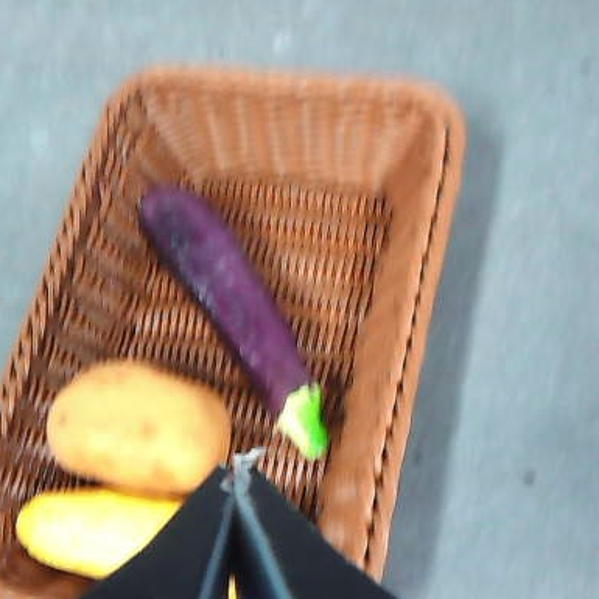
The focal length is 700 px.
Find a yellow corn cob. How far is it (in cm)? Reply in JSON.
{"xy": [94, 529], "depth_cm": 31.2}
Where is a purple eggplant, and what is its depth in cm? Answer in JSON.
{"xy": [229, 296], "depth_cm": 35.1}
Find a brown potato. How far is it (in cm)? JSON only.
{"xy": [139, 427], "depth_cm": 31.1}
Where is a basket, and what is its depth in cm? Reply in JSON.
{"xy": [417, 316], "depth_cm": 31.2}
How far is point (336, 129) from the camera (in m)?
0.377
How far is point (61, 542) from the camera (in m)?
0.313
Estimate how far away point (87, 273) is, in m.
0.371
